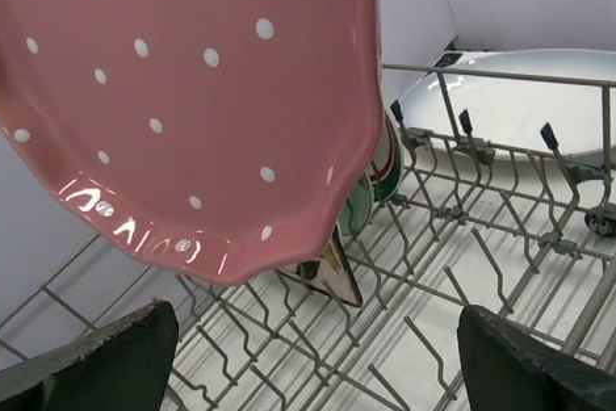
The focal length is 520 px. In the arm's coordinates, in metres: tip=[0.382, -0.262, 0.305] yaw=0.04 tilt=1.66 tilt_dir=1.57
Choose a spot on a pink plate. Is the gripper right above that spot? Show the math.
Pink plate: pixel (183, 86)
Spot straight below the gripper: below the picture
Offset right in the picture ≈ -0.034 m
Offset up in the picture ≈ 0.081 m
Picture right, in the arm's axes = (cos(yaw), sin(yaw)) = (cos(0.04), sin(0.04)) = (0.999, 0.040)
Picture up, in the arm's axes = (-sin(yaw), cos(yaw)) = (-0.040, 0.999)
Move = offset right × picture right + offset up × picture up = -0.034 × (0.999, 0.040) + 0.081 × (-0.040, 0.999) = (-0.037, 0.080) m
New position = tip + move = (0.382, -0.262) + (-0.037, 0.080) = (0.345, -0.182) m
Length of the move = √((-0.037)² + 0.080²) = 0.088 m
Lined up (within 0.02 m)? 0.088 ≥ 0.02, so no
